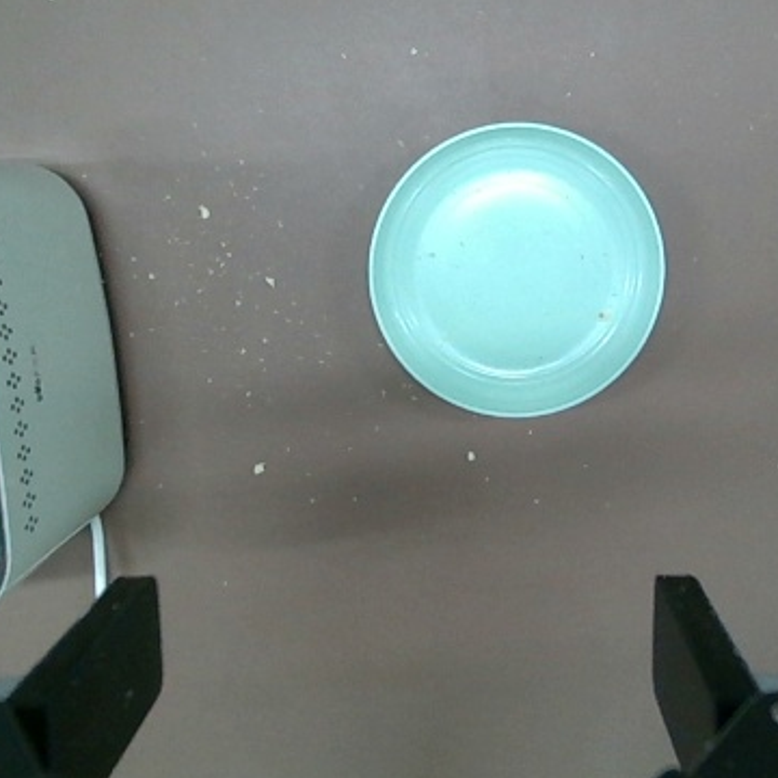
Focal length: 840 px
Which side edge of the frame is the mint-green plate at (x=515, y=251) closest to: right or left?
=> Right
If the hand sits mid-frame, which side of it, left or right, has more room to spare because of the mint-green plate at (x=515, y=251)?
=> Left
